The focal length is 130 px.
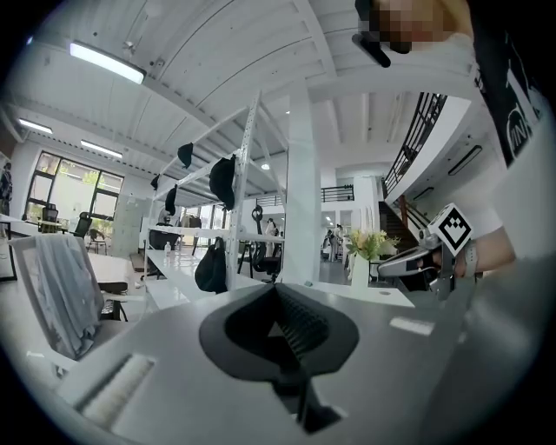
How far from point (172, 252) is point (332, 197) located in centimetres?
659.0

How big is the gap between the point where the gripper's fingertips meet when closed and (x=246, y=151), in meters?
0.658

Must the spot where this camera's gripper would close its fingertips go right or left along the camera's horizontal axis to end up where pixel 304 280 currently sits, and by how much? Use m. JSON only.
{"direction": "right", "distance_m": 0.190}

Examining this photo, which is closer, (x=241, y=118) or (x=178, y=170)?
(x=241, y=118)

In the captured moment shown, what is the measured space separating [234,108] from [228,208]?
80.89 inches

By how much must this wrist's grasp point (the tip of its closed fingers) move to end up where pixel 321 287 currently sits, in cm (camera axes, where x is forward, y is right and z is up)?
(53.2, 24.7, -31.1)

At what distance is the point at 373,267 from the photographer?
82.81 inches

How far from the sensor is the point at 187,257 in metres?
1.685

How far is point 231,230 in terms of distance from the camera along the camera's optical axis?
56.0 centimetres

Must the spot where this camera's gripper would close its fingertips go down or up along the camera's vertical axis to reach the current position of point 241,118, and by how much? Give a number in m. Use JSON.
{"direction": "up", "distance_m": 0.821}

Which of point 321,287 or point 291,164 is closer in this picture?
point 321,287

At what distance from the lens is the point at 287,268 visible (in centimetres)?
87.2

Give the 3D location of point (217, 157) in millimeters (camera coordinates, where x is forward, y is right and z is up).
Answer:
(1365, -651, 724)

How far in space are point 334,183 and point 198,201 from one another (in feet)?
19.616

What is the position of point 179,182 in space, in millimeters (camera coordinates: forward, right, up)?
(1008, -852, 344)

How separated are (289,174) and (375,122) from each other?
19.614ft

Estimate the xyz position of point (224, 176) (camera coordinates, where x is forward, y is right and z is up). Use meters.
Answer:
(0.545, -0.219, 0.196)

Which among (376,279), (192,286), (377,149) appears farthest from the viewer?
(377,149)

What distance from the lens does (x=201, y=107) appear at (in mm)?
1552

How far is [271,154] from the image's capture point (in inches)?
50.99

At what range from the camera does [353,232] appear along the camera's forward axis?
0.522m

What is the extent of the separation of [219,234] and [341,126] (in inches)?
238.71

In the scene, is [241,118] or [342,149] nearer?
[241,118]

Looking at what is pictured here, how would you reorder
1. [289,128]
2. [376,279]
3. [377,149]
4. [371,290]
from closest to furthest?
[371,290] → [289,128] → [376,279] → [377,149]

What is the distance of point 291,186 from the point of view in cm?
96.4

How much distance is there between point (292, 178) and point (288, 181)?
0.033 metres

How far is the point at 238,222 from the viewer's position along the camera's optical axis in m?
0.566
